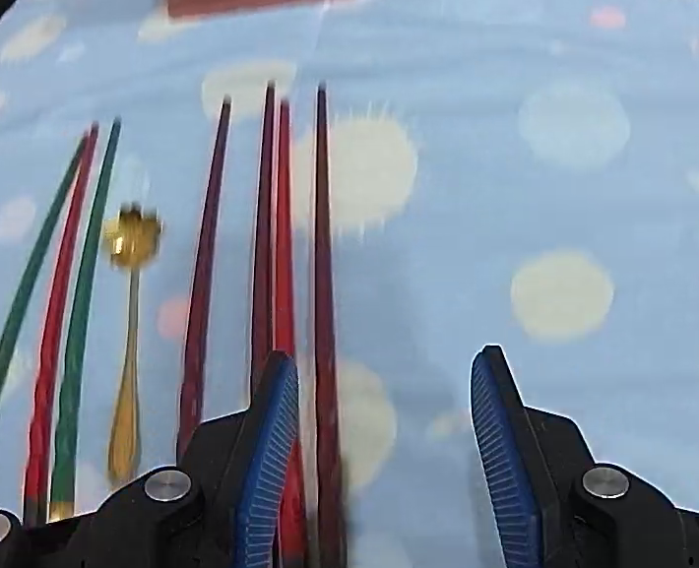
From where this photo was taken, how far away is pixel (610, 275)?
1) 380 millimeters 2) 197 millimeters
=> 2)
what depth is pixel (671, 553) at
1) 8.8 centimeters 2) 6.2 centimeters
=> 2)
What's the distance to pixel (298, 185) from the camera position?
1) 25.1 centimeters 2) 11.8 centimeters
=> 1)
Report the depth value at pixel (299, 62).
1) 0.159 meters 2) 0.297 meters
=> 2)
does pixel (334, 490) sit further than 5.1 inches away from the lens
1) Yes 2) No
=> 1)
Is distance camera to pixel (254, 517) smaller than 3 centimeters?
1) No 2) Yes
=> 1)
